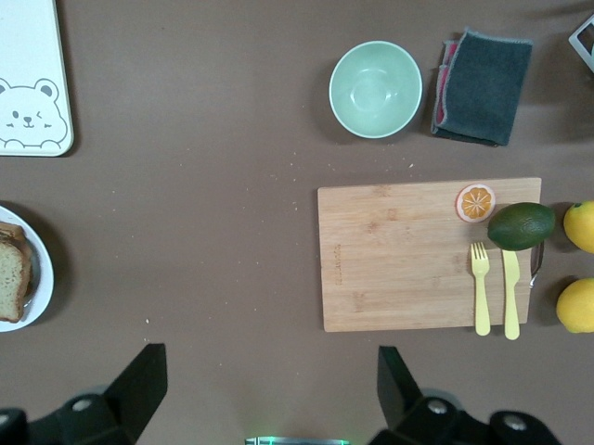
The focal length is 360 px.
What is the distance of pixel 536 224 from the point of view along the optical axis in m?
0.471

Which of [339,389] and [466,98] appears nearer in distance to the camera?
[466,98]

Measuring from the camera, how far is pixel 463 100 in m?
0.491

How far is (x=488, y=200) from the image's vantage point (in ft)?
1.730

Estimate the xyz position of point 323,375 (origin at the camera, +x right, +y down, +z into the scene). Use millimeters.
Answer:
(42, 264, 625)

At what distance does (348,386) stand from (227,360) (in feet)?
0.710

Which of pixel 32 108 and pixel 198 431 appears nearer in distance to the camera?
pixel 32 108

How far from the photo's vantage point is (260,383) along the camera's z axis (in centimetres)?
63.4

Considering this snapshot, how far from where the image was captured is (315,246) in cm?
57.0

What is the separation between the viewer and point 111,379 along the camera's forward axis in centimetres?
64.3

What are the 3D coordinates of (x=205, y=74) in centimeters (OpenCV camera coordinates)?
(-13.5, -21.6, 51.7)

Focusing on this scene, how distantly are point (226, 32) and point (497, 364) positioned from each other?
2.242 feet

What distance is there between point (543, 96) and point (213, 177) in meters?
0.495

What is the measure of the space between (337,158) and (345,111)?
0.232ft

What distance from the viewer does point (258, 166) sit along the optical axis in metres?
0.545

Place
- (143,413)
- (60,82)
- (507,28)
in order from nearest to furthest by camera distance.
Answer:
(143,413), (507,28), (60,82)

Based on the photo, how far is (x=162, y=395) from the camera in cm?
14.4

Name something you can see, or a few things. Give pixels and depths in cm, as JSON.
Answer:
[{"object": "cutting board", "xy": [407, 255], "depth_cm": 55.4}, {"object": "plate", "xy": [42, 278], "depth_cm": 56.9}]
